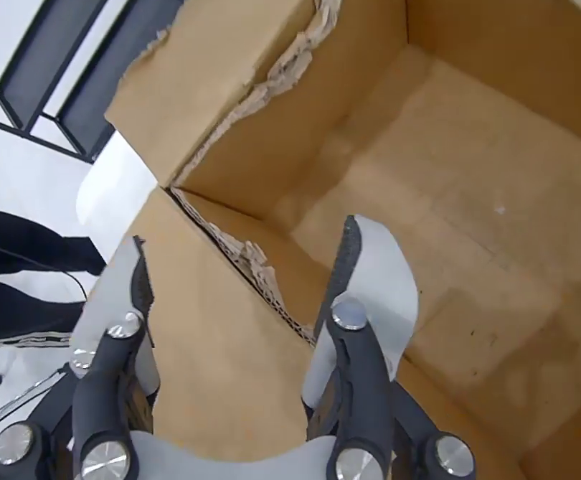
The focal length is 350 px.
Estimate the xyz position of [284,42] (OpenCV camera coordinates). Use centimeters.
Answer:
(-0.6, -12.6, 21.8)

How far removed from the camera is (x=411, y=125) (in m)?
0.322

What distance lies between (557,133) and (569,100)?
39 millimetres

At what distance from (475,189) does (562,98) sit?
0.086 meters

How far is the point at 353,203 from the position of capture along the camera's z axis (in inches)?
13.18

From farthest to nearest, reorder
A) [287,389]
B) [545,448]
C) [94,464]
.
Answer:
[545,448]
[287,389]
[94,464]

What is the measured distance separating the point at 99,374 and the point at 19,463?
0.024 meters

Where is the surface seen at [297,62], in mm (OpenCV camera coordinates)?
(2, -120, 233)

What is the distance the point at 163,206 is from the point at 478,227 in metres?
0.252

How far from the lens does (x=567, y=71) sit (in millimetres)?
229

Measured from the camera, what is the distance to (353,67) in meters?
0.290

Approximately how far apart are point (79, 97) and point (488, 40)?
1635mm

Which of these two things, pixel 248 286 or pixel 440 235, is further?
pixel 440 235

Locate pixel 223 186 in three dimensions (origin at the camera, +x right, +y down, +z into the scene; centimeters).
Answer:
(-5.8, -4.2, 27.1)

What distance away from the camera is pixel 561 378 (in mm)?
273

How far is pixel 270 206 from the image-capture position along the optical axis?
0.353 m

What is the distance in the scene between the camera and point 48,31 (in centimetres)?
103.5

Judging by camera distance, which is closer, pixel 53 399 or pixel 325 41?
pixel 53 399

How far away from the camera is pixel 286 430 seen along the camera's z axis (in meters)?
0.187

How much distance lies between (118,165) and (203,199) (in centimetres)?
27.0

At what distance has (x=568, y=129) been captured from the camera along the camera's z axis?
279mm

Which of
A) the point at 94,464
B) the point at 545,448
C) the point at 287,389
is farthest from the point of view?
the point at 545,448

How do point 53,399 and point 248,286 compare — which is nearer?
point 53,399
